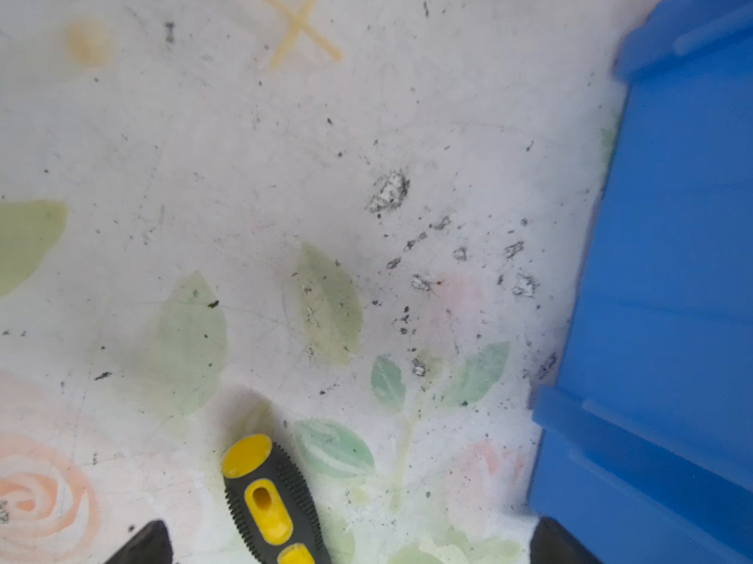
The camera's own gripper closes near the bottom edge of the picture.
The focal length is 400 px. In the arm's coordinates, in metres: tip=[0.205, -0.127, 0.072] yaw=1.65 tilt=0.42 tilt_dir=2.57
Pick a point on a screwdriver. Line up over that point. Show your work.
Screwdriver: pixel (285, 535)
Where the gripper would land: (311, 441)
Error right in the picture ≈ -0.012 m
Error up in the picture ≈ -0.019 m
Picture right, in the arm's axes = (cos(yaw), sin(yaw)) = (cos(1.65), sin(1.65)) = (-0.079, 0.997)
Picture up, in the arm's axes = (-sin(yaw), cos(yaw)) = (-0.997, -0.079)
Move = error right × picture right + error up × picture up = -0.012 × (-0.079, 0.997) + (-0.019) × (-0.997, -0.079) = (0.020, -0.010) m
New position = tip + move = (0.205, -0.127) + (0.020, -0.010) = (0.225, -0.137) m
Length of the move = √(0.020² + (-0.010)²) = 0.022 m
Lined up before moving (within 0.02 m)? 0.022 ≥ 0.02, so no
